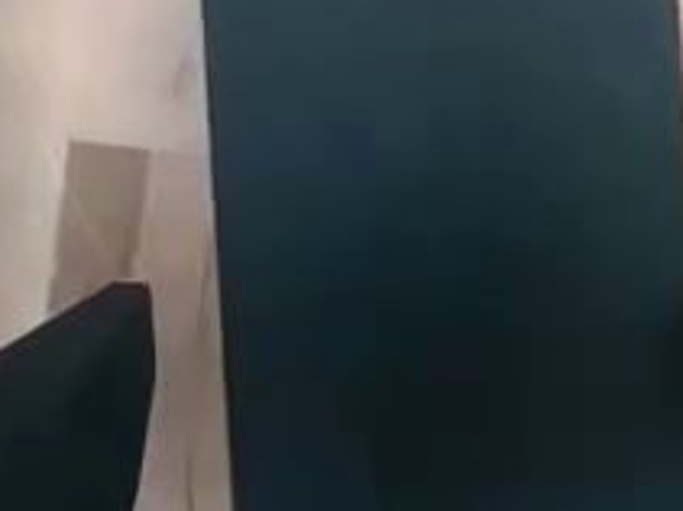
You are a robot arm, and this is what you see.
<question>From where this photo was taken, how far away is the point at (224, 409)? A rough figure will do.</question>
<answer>0.11 m</answer>
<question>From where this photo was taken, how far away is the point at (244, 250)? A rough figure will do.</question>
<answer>0.11 m</answer>
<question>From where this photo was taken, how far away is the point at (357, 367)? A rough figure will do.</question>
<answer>0.11 m</answer>
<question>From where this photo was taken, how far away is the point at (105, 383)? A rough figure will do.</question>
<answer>0.09 m</answer>
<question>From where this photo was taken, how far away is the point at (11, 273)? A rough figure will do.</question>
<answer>0.12 m</answer>
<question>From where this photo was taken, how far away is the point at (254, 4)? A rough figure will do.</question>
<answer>0.11 m</answer>
